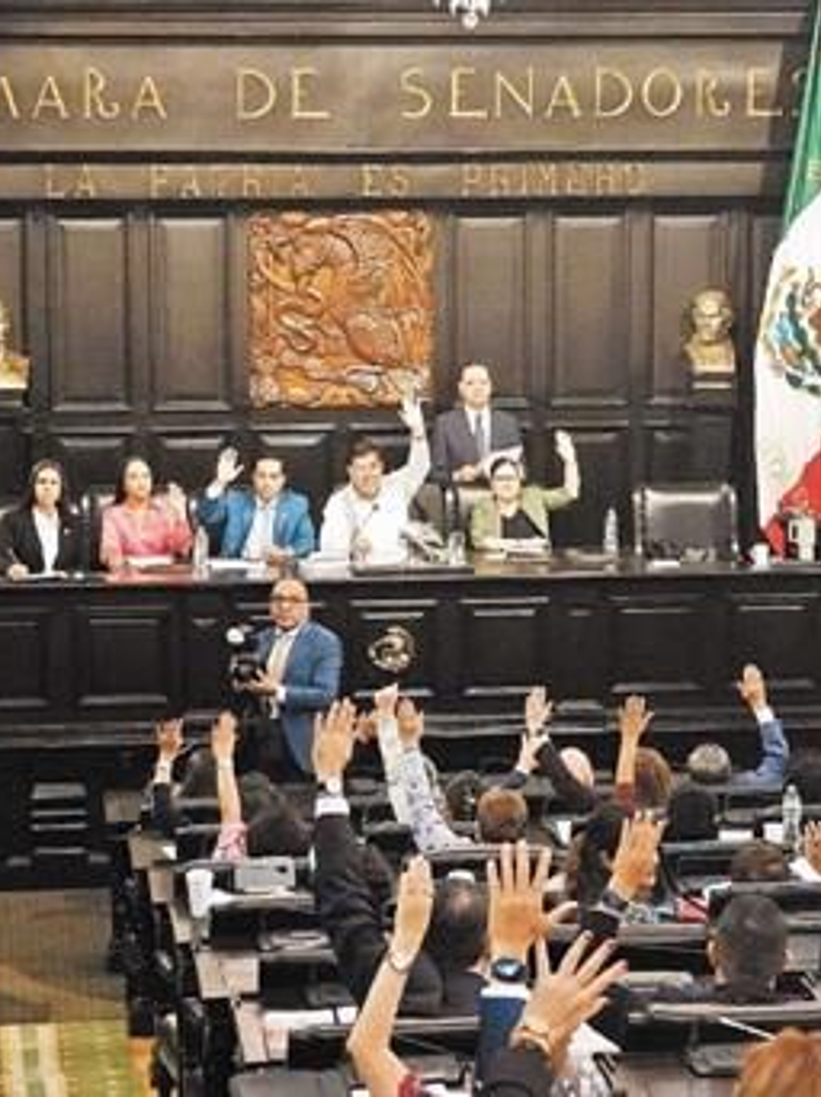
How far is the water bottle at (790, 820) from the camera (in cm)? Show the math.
Endpoints: (791, 784), (791, 848)
Real size ≈ 23.7 cm
Apparent size = 848 - 784 = 64 px
Focal length ≈ 3100 px
Distance = focal length × real size / apparent size = 3100 × 23.7 / 64 = 1148.0 cm
